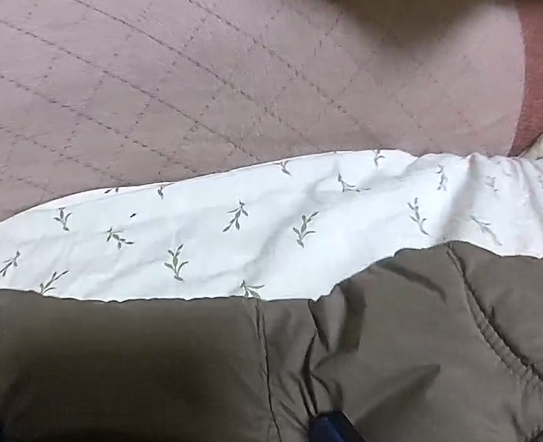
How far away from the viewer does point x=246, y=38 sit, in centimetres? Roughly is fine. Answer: About 26 cm
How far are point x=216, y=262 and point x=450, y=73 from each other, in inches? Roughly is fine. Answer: About 9 in
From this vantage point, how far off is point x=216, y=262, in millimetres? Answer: About 240 mm
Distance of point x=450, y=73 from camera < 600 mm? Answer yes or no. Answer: Yes
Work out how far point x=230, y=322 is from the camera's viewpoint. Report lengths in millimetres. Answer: About 137 mm
